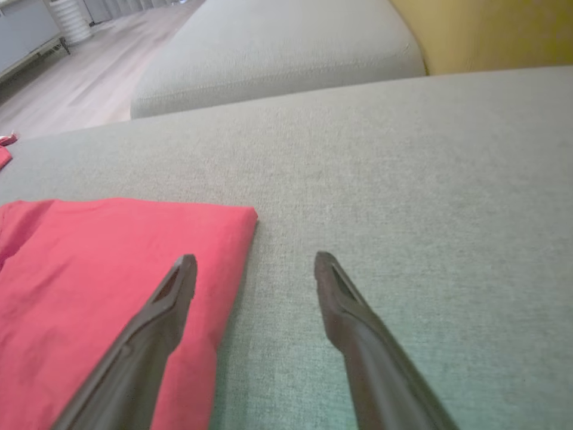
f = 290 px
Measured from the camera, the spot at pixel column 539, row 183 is 20.4 cm away.
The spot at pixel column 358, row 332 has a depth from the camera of 7.5 cm.
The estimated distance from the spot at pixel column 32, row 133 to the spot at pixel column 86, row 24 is 222.4 cm.
